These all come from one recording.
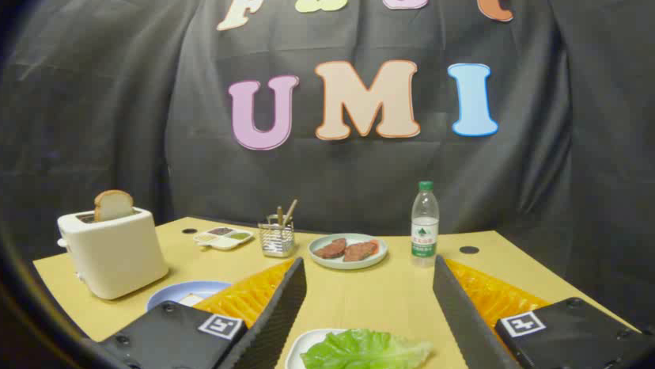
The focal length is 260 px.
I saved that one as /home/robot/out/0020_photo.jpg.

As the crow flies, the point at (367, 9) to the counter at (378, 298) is 45.3 inches.
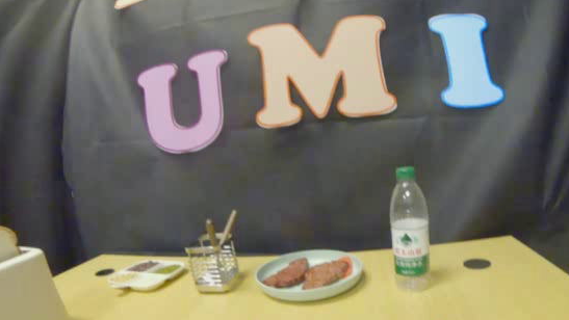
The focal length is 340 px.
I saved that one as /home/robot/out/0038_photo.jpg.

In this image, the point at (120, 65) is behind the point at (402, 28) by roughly 7.9 inches.
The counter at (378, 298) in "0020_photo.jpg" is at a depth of 17.2 inches.
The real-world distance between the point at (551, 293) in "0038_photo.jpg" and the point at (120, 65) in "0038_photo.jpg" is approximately 52.7 inches.
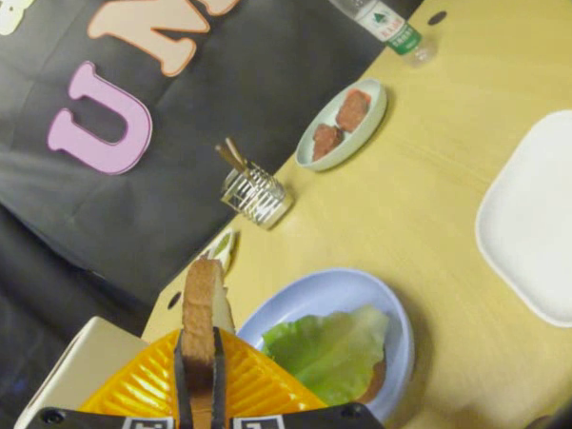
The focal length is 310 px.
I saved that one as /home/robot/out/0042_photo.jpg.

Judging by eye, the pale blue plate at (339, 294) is 10.2 inches from the camera.
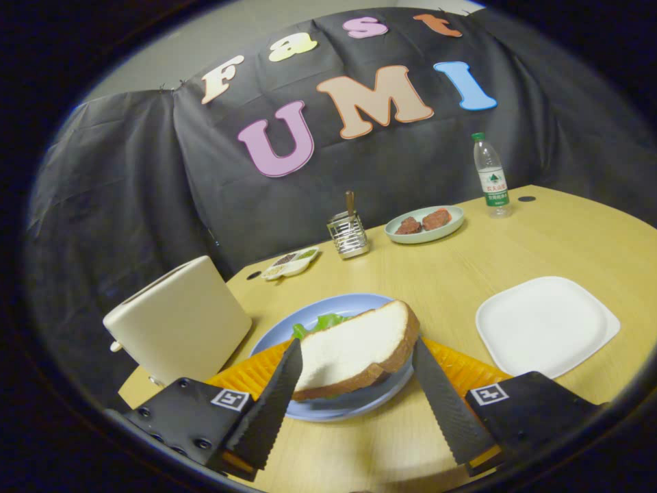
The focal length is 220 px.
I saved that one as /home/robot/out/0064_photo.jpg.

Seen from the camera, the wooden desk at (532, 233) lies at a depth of 11.4 inches.
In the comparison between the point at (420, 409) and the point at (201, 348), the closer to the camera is the point at (420, 409).
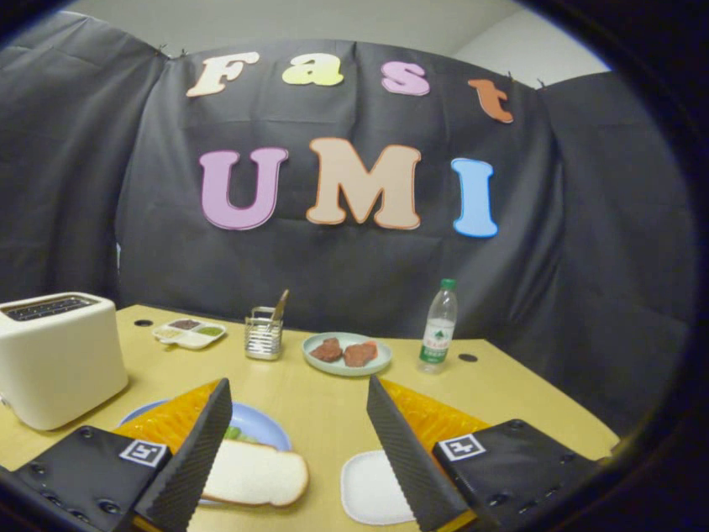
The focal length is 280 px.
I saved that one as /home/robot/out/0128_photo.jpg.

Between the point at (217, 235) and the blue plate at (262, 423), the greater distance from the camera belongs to the point at (217, 235).
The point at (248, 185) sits 32.8 inches from the camera.
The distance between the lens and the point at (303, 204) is 33.4 inches.
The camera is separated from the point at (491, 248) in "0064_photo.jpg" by 12.3 inches.
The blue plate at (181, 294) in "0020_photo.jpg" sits 15.8 inches from the camera.
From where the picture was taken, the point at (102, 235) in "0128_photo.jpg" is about 25.7 inches away.
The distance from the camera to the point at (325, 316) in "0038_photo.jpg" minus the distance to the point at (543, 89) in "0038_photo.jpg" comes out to -9.6 inches.
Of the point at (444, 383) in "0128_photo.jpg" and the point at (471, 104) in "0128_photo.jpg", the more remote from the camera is the point at (471, 104) in "0128_photo.jpg".
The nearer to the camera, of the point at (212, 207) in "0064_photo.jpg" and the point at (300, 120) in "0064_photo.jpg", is the point at (300, 120) in "0064_photo.jpg".
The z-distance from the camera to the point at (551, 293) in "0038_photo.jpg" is 14.0 inches.
